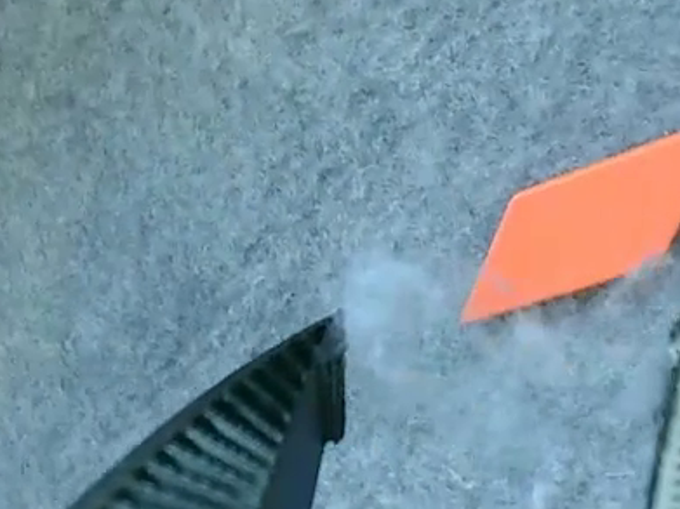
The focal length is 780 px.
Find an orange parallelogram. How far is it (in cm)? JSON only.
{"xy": [600, 216], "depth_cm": 17.0}
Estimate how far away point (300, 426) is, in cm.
10.7
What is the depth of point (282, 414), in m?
0.104
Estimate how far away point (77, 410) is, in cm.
26.0
